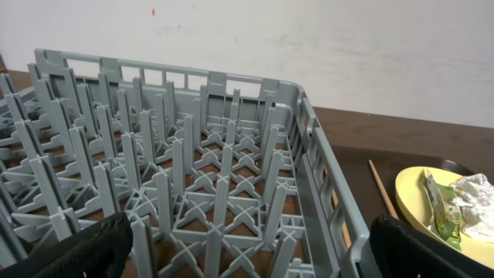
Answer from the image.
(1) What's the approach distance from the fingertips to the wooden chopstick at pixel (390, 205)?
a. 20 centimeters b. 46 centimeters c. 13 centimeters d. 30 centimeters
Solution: a
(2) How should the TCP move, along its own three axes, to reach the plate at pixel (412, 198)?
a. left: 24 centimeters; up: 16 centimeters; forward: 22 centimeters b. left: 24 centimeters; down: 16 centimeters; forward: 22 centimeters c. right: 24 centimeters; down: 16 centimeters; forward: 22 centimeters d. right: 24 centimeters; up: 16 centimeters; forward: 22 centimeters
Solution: c
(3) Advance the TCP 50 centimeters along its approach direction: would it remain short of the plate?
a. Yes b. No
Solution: b
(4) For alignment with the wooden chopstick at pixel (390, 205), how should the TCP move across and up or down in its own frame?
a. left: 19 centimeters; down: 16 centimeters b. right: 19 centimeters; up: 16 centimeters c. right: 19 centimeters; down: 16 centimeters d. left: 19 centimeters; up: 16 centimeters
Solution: c
